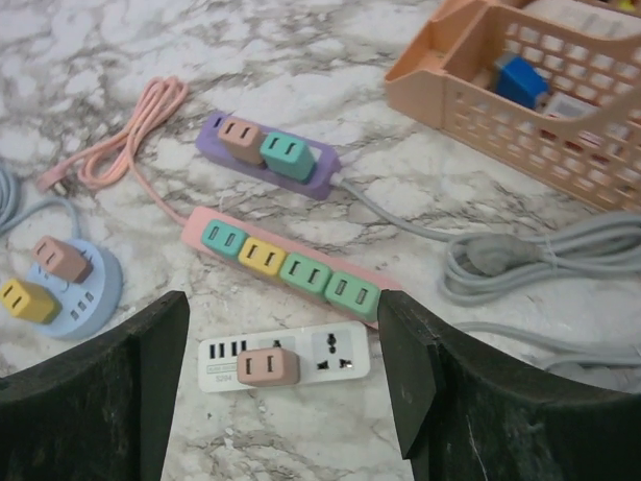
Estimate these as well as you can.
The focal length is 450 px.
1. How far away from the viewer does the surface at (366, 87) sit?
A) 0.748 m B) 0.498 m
B
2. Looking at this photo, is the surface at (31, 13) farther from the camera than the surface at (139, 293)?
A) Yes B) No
A
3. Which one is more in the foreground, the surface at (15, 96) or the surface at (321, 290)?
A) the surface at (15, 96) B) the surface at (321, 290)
B
